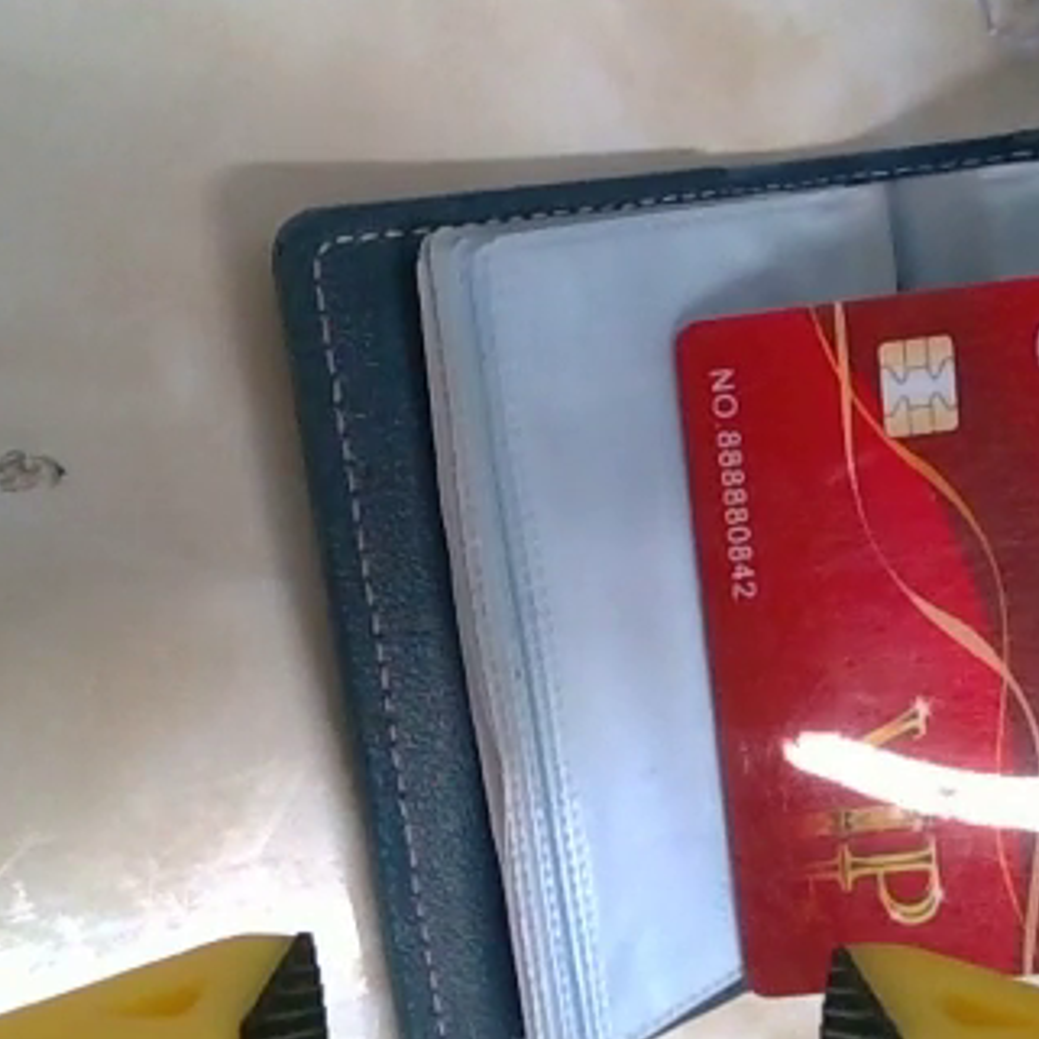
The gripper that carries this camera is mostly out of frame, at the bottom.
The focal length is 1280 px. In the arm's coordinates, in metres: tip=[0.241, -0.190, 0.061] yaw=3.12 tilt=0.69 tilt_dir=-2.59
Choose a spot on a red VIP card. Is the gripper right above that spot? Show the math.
Red VIP card: at (927, 629)
Going straight down, the gripper lands at: (303, 820)
Error right in the image ≈ 0.066 m
Error up in the image ≈ 0.018 m
Image right, in the arm's axes = (cos(yaw), sin(yaw)) = (cos(3.12), sin(3.12)) = (-1.000, 0.022)
Image up, in the arm's axes = (-sin(yaw), cos(yaw)) = (-0.022, -1.000)
Move = error right * image right + error up * image up = 0.066 * (-1.000, 0.022) + 0.018 * (-0.022, -1.000) = (-0.066, -0.017) m
Target = tip + move = (0.241, -0.190) + (-0.066, -0.017) = (0.175, -0.207) m
Length of the move = sqrt((-0.066)^2 + (-0.017)^2) = 0.068 m
Lined up (within 0.02 m)? 0.068 >= 0.02, so no
